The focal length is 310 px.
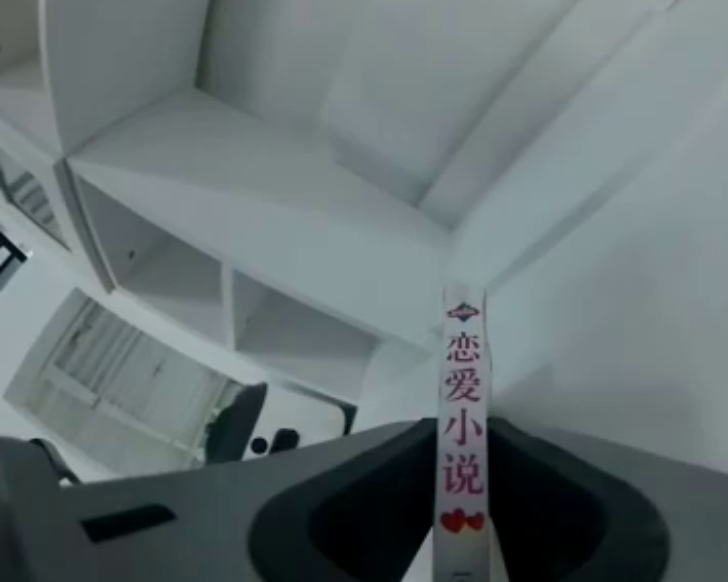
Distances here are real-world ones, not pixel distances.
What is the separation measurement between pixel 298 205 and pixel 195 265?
1.055 ft

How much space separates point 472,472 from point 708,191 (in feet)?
0.604

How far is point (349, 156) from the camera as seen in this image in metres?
0.470

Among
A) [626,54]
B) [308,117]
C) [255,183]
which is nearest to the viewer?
[626,54]

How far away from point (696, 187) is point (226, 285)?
1.462 ft

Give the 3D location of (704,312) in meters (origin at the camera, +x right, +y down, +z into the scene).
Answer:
(0.147, 0.014, 0.084)

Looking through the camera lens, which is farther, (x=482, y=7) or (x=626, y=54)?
(x=482, y=7)

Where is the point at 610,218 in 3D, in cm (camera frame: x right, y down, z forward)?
(16.8, -5.0, 16.5)

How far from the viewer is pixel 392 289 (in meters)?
0.383

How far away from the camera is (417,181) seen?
0.459 m

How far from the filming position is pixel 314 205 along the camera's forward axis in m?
0.408

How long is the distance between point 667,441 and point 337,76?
1.624 feet

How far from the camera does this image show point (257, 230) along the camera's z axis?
0.361 m

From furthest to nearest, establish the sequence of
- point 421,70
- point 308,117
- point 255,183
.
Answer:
point 308,117 → point 255,183 → point 421,70

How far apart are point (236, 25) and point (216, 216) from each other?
289 mm

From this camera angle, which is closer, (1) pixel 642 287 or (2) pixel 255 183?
(1) pixel 642 287

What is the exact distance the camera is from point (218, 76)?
1.436 ft

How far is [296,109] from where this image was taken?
17.33 inches

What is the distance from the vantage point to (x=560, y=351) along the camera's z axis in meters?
0.168

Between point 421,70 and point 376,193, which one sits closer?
point 421,70

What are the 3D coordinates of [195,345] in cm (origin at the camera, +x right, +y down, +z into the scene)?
(-81.8, 26.3, 150.9)

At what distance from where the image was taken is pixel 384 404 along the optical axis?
448 millimetres

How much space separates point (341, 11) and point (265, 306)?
0.490 meters
